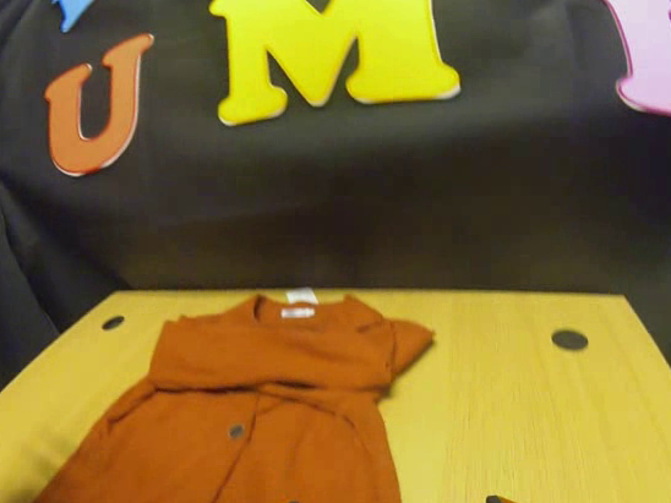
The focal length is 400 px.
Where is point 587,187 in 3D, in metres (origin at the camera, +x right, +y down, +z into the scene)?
(0.360, -0.128, 0.489)

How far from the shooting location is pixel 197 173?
64.2 centimetres

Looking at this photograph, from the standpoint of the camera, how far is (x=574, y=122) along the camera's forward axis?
0.454 m

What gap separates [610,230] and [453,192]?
25.9 centimetres

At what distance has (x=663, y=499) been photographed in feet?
0.605

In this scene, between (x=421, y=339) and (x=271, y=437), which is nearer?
(x=271, y=437)

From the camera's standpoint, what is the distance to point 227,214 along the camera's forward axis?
0.667 meters

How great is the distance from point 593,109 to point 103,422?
2.621ft

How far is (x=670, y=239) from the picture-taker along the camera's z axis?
0.468 meters

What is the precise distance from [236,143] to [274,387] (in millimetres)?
427

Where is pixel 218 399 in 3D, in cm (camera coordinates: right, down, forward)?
(-14.2, 18.6, 41.2)

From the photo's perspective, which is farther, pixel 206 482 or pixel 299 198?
pixel 299 198

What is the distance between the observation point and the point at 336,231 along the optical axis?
0.639 meters

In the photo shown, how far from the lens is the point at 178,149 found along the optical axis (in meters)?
0.634

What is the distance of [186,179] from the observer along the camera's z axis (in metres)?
0.652

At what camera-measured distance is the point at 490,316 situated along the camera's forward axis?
1.802ft

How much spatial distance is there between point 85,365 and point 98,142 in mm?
480

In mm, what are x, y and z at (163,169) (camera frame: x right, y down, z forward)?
(-313, -182, 656)

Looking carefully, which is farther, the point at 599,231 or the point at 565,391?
the point at 599,231

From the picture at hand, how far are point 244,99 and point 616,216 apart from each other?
1.999ft

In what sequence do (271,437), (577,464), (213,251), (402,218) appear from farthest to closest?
(213,251) > (402,218) > (271,437) > (577,464)

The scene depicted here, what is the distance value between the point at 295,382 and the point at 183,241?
1.444 feet

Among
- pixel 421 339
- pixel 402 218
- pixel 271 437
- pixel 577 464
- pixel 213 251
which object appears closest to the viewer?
pixel 577 464
